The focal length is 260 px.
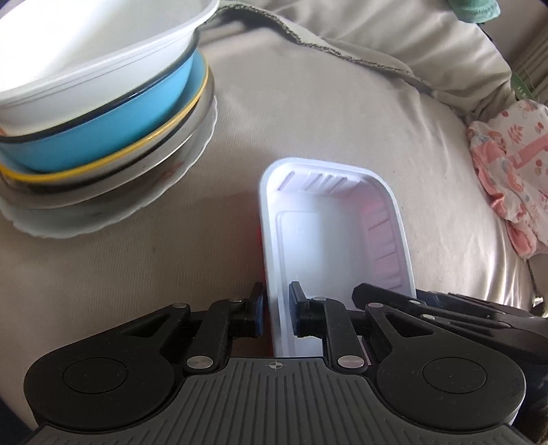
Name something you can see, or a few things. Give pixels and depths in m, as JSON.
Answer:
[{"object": "white tray", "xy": [328, 233], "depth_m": 0.184}, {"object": "beige sheet", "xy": [308, 112], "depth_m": 0.254}]

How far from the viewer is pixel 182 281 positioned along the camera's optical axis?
0.15 metres

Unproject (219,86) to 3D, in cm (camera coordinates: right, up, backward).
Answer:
(-5.6, 14.0, -22.5)

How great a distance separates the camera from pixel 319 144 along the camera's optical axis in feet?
0.78

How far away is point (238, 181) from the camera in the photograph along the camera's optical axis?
0.620 ft

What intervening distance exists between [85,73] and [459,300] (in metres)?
0.25

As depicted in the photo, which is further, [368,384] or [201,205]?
[201,205]

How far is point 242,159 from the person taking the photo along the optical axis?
199 millimetres

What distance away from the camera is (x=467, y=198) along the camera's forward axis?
32.5 centimetres

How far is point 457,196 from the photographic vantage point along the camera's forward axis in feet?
1.01

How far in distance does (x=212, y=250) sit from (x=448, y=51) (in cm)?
68.5

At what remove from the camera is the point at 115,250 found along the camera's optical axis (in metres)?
0.14

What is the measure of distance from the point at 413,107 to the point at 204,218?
39.9 centimetres

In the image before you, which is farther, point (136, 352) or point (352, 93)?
point (352, 93)

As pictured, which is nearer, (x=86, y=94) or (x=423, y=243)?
(x=86, y=94)

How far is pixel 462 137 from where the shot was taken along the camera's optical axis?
0.46 m

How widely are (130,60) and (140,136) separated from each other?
0.128 ft

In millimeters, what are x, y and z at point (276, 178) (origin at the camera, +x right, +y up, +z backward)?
(1, 30, -159)
